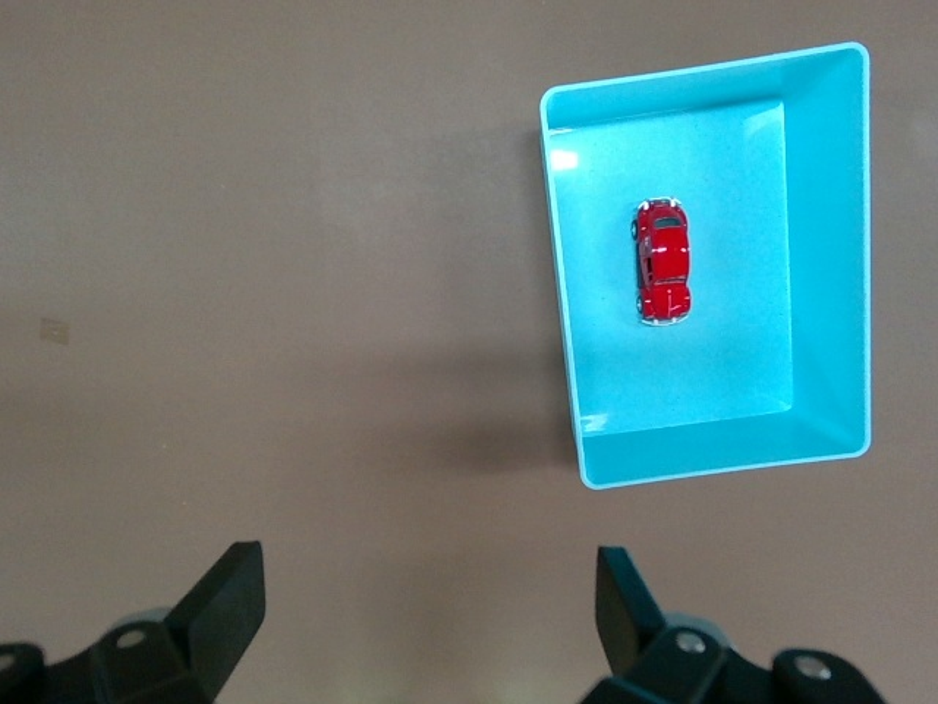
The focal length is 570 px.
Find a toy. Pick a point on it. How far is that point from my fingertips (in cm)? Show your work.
Where the fingertips would meet: at (435, 561), depth ≈ 16.4 cm
Toy: at (660, 226), depth ≈ 49.8 cm
Forward = object depth − fingertip depth = 49.8 − 16.4 = 33.4 cm
Right of the fingertips ≈ 17.6 cm
Down from the fingertips ≈ -17.2 cm
Total distance = √(forward² + right² + down²) = √(33.4² + 17.6² + (-17.2)²) = 41.5 cm
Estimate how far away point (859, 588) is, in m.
0.593
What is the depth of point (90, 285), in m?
0.552
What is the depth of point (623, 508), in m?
0.582
